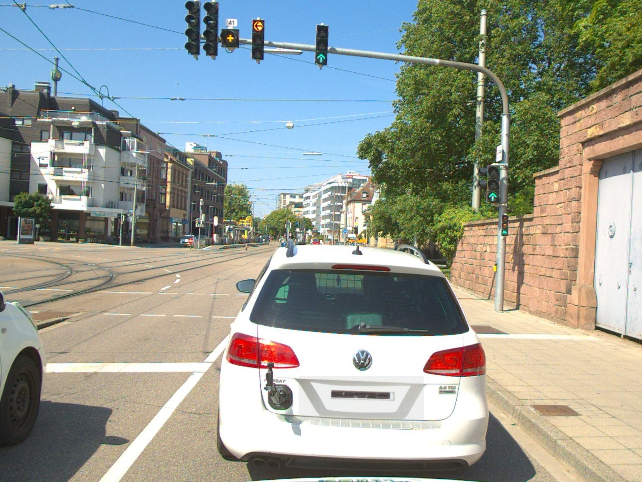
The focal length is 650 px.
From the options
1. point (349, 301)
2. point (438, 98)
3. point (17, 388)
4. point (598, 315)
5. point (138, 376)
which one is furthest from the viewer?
point (438, 98)

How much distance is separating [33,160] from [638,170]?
7044cm

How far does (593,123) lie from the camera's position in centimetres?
1122

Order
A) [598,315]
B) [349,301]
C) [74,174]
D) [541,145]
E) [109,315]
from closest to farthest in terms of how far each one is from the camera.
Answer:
[349,301] < [598,315] < [109,315] < [541,145] < [74,174]

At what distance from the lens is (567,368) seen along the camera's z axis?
7.42 metres

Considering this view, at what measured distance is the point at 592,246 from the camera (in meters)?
11.5

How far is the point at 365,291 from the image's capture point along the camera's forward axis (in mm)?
3761

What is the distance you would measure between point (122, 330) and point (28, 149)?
67.8 meters

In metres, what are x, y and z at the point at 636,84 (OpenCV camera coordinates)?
(4.80, -2.27, 9.75)

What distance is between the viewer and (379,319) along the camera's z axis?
145 inches

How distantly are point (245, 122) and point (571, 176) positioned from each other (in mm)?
32056

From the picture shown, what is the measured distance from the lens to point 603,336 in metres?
10.3

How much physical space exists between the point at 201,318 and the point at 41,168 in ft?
215

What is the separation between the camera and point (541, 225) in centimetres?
1379

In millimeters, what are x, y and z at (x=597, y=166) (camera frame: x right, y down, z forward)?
(4916, -1269, 11394)

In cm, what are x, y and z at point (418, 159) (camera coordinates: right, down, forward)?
(417, -334, 2767)

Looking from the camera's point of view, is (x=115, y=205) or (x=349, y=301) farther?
(x=115, y=205)

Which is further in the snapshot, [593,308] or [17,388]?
[593,308]

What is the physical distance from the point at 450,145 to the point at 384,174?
14.4ft

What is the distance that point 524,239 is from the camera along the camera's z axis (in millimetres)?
15017

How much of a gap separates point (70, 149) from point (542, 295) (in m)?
63.9

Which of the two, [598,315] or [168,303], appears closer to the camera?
[598,315]

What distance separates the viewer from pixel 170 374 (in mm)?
6993
